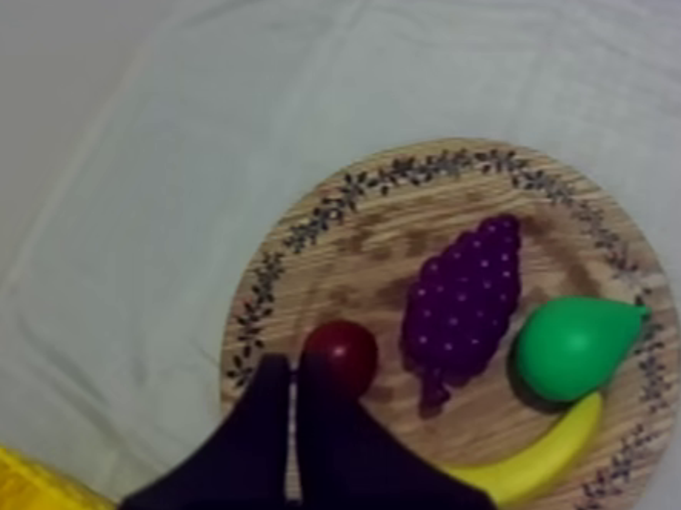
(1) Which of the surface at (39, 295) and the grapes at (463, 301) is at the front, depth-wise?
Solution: Going with the grapes at (463, 301).
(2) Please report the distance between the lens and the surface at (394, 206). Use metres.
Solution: Approximately 0.444m.
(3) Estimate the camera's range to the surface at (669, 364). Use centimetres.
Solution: Somewhere near 35.2cm.
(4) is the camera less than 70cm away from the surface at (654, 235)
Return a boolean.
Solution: True
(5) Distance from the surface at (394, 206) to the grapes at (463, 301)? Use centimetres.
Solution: Close to 11.1cm.
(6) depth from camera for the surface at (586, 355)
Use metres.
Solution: It's about 0.329m away.
